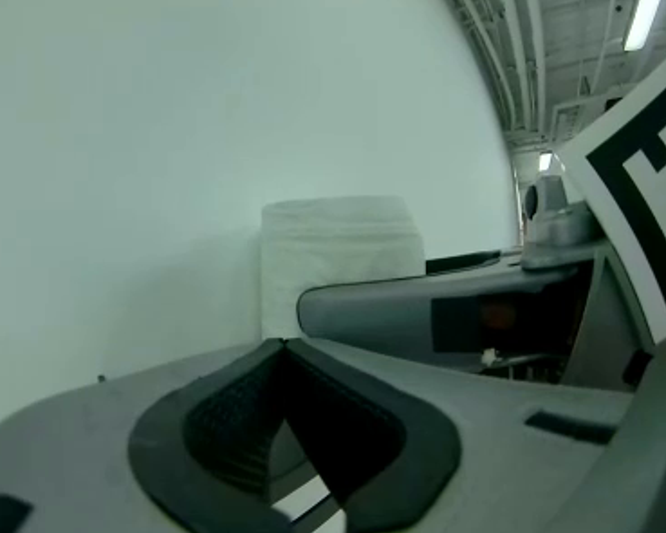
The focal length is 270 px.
- Find which of point (508, 98) and point (56, 344) lies farther from the camera.
- That's point (508, 98).
- what depth is point (35, 252) at
In cm, please.
- 8.4 cm from the camera.
- am i right that point (367, 340) is further from camera than point (430, 2)
- No
